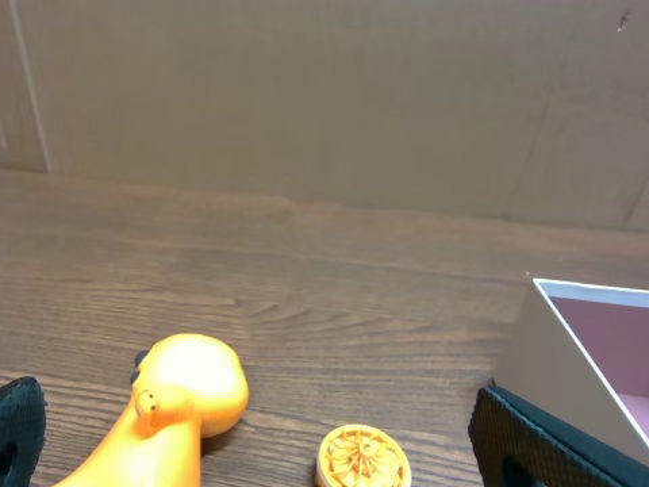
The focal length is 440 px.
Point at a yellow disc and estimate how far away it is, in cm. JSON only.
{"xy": [360, 457], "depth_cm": 24.8}
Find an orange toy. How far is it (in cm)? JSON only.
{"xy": [188, 398], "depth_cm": 23.2}
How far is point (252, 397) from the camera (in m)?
0.313
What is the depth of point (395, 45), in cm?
50.4
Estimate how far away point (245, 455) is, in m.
0.272
